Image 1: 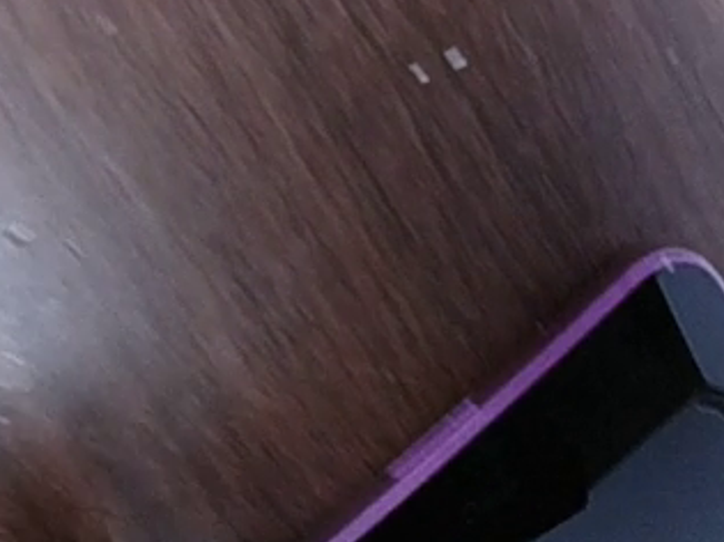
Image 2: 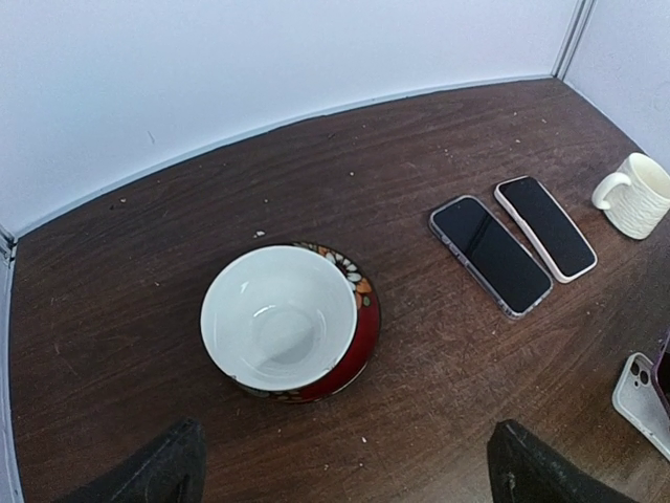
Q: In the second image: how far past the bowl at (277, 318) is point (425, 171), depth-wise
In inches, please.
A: 5.6
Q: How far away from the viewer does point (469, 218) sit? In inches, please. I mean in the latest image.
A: 15.1
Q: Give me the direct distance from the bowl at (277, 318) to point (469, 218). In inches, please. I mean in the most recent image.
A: 9.4
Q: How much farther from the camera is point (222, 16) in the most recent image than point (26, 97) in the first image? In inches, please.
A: 9.8
